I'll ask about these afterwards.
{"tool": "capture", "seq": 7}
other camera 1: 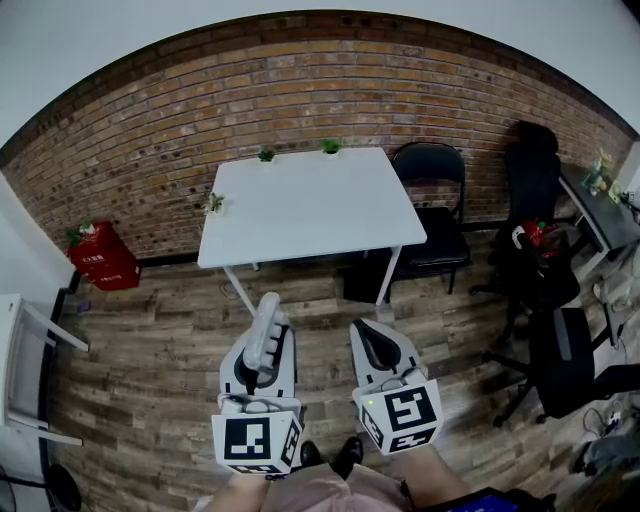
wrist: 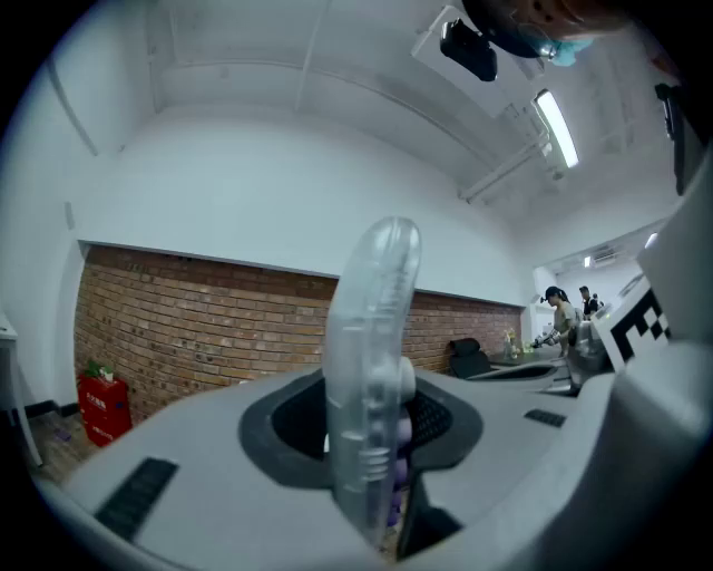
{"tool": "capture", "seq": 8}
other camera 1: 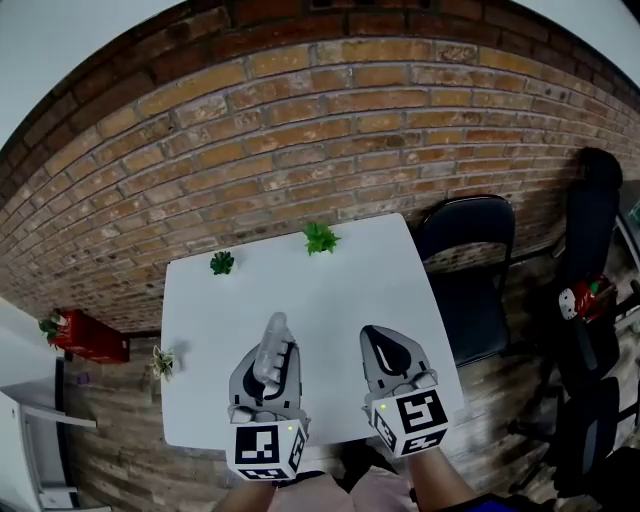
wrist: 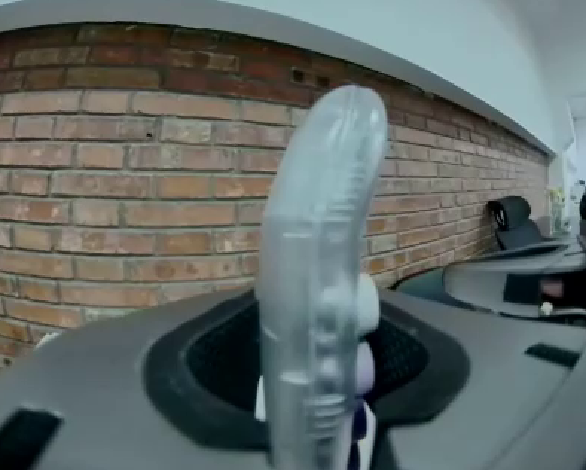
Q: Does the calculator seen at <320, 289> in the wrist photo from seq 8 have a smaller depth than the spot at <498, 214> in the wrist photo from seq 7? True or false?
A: True.
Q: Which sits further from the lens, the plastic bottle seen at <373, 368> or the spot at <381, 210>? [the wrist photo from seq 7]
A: spot at <381, 210>
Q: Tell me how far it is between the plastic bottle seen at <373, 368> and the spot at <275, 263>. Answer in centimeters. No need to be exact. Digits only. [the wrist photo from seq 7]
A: 92
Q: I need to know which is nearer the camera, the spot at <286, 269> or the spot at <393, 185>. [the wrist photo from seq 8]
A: spot at <286, 269>
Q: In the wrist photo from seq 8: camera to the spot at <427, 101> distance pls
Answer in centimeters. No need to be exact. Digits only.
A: 65
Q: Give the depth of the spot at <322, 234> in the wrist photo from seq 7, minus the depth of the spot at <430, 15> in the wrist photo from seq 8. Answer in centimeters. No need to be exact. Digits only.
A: 57
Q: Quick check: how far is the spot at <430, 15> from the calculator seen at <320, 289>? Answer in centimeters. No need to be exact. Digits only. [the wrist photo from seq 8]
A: 93
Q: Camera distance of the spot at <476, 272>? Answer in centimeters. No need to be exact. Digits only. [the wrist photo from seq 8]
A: 13
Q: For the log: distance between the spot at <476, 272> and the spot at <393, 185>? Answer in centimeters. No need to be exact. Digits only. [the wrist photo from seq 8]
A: 57
